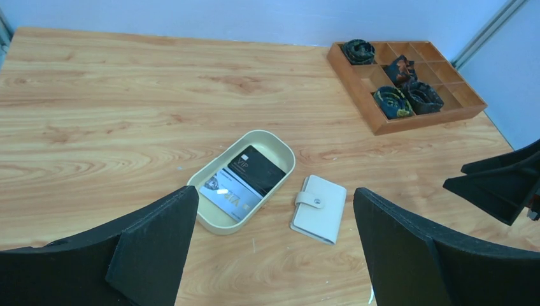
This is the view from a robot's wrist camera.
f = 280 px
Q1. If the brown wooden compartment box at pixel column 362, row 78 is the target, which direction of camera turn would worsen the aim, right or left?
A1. left

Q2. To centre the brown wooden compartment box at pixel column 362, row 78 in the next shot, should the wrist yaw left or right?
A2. right

